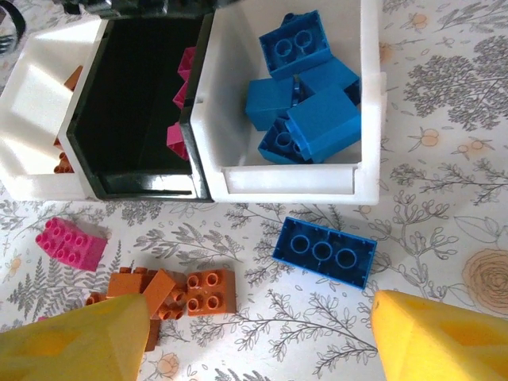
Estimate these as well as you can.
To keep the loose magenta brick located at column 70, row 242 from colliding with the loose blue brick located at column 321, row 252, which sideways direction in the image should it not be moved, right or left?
Right
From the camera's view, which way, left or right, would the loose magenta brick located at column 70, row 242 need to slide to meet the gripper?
Right
